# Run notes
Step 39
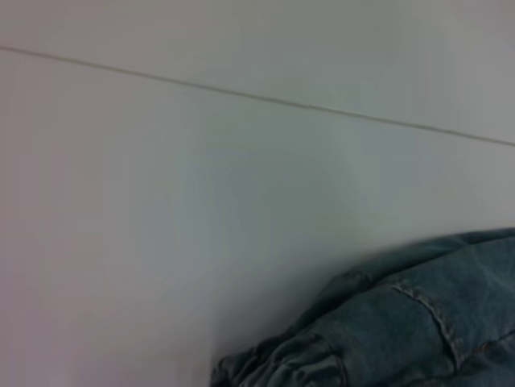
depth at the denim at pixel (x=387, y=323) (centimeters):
24.3
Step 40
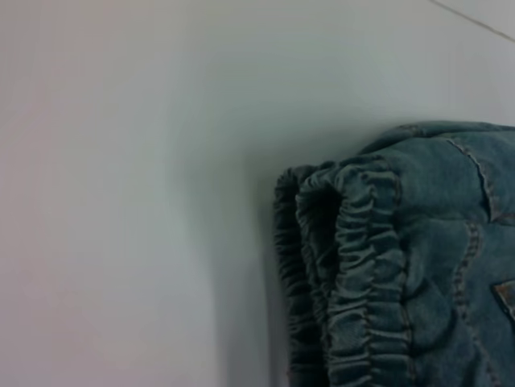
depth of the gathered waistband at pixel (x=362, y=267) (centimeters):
20.4
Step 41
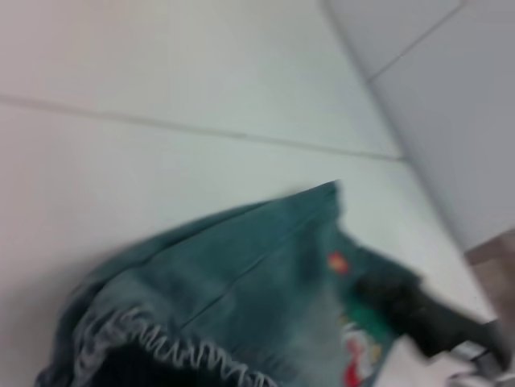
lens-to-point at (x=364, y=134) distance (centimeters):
84.1
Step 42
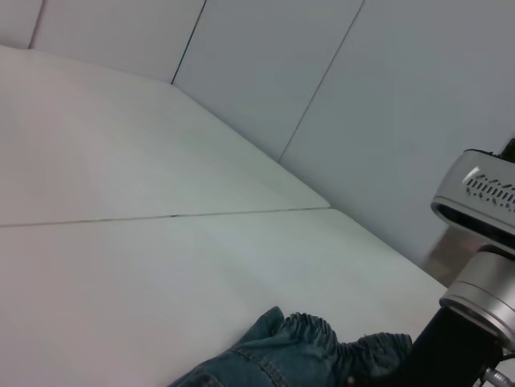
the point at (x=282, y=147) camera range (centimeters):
112.1
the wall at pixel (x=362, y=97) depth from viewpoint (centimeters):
99.4
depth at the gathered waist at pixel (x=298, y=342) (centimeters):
45.9
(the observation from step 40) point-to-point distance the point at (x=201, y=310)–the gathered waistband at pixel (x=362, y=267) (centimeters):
7.1
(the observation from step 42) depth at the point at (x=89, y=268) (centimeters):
47.6
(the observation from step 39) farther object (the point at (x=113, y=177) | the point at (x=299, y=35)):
point at (x=299, y=35)
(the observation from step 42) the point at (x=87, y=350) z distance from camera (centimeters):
38.5
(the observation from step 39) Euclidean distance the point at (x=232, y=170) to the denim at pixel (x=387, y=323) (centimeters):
13.1
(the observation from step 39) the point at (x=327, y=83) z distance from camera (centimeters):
40.6
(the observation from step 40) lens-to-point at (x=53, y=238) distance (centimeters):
19.5
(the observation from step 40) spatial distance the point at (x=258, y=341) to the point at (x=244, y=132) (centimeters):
10.7
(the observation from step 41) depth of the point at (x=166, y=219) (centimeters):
42.8
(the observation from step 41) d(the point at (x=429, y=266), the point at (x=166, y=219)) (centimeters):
46.1
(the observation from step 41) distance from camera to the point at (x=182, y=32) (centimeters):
61.4
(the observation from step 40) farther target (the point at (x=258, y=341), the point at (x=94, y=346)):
point at (x=258, y=341)
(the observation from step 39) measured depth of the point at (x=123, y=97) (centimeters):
30.9
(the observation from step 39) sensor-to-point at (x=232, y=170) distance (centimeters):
31.2
